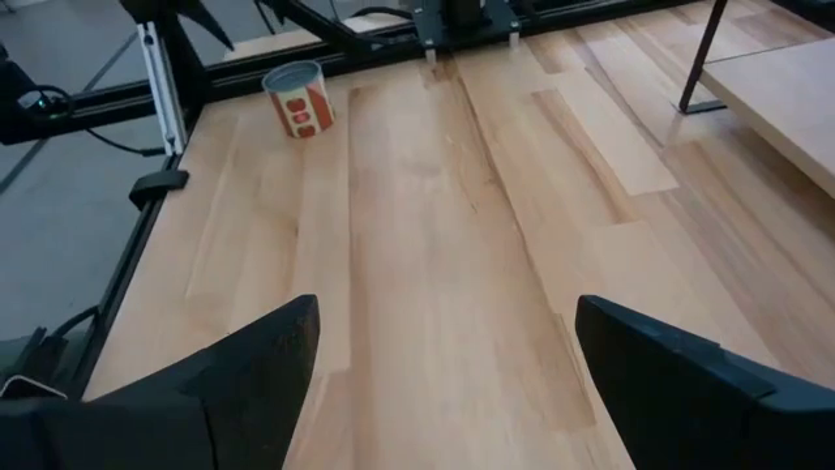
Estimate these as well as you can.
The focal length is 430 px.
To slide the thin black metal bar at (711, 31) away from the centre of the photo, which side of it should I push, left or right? Left.
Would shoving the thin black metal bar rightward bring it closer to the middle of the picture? No.
